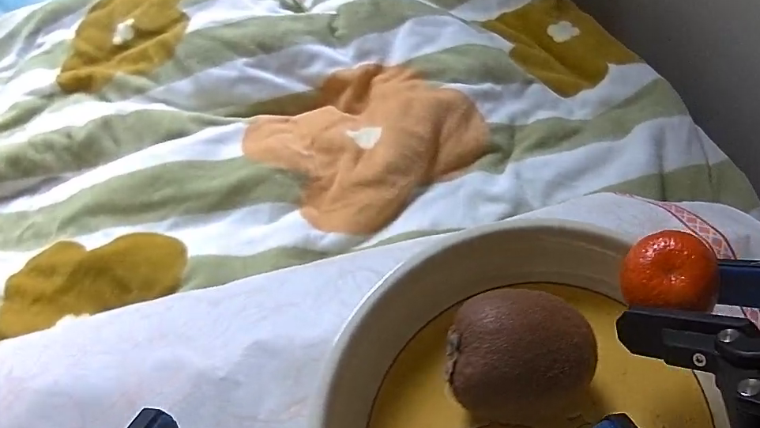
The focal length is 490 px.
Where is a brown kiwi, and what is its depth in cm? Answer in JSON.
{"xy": [522, 350], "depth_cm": 16.7}
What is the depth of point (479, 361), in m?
0.168
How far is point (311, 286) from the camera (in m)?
0.246
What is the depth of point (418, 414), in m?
0.194
